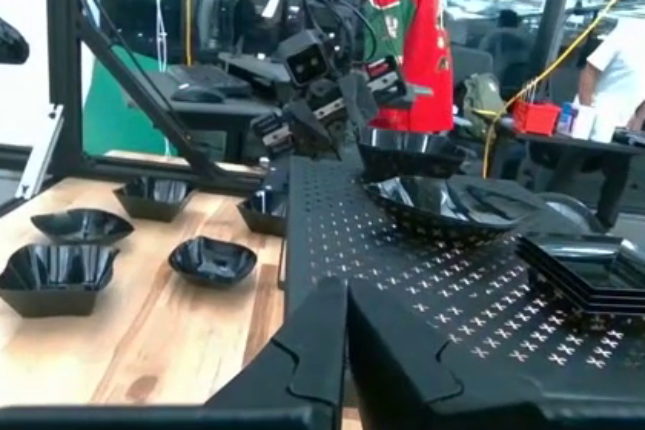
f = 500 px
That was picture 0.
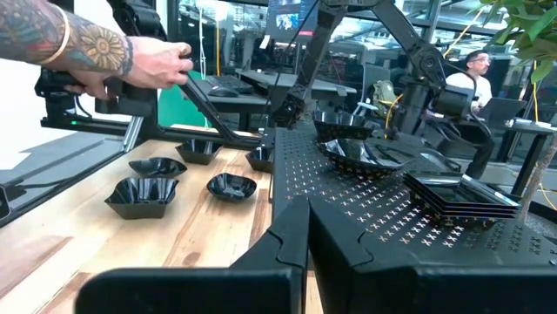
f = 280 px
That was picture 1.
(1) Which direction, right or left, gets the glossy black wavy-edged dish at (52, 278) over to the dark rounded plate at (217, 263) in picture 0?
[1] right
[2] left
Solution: [1] right
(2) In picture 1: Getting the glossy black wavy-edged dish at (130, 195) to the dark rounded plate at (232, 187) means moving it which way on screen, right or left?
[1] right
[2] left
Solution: [1] right
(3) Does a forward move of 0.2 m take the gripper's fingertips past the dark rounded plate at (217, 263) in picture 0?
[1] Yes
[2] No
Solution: [2] No
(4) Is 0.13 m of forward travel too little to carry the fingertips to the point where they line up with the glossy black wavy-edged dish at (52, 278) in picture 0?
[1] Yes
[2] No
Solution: [1] Yes
